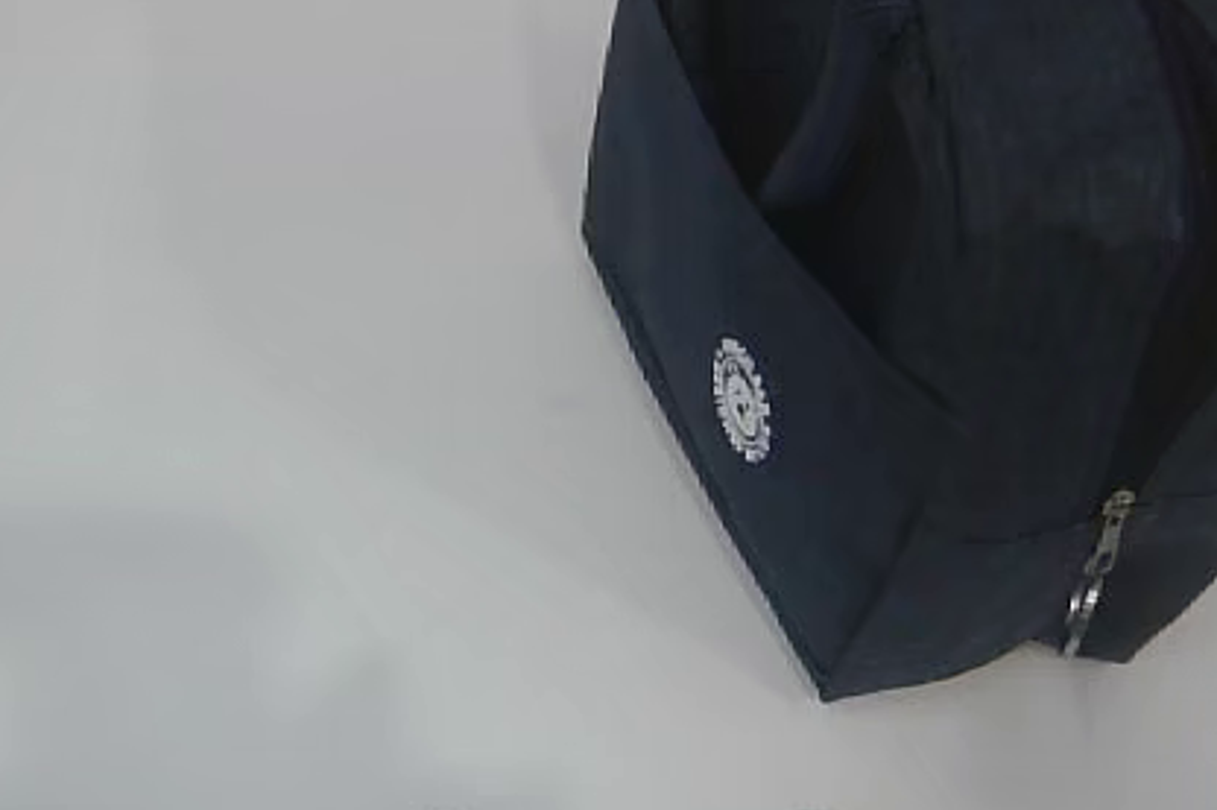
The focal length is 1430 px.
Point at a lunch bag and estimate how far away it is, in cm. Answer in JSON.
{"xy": [946, 267], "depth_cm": 26.6}
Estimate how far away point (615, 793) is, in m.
0.35
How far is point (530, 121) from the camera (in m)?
0.52
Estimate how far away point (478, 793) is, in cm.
35.1
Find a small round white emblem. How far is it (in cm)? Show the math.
Location: (741, 399)
Opposite edges: (733, 339), (751, 463)
Size in the image = sqrt((751 - 733)**2 + (463 - 339)**2) = 125 px
True size ~ 3.3 cm
Distance = focal length * true size / size in the image = 1430 * 3.3 / 125 = 37.8 cm
